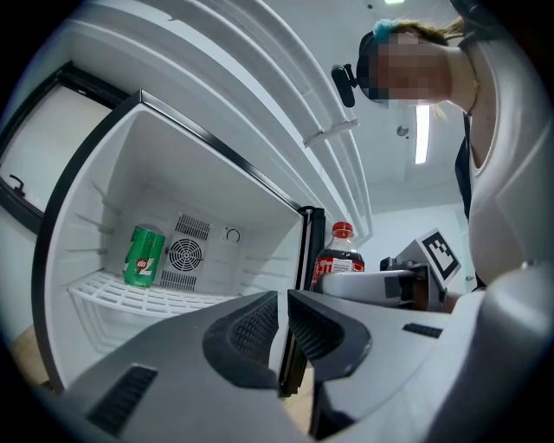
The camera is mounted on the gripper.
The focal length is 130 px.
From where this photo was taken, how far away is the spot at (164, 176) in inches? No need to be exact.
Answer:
8
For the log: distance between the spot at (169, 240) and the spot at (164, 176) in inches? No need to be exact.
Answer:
6
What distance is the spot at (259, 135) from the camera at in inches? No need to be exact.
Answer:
33
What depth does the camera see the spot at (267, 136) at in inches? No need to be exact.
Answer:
36
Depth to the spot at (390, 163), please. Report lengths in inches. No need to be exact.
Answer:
81
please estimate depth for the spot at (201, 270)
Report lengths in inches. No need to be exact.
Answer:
12
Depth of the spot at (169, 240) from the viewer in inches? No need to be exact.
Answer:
10
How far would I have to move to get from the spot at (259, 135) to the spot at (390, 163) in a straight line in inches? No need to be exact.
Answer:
110
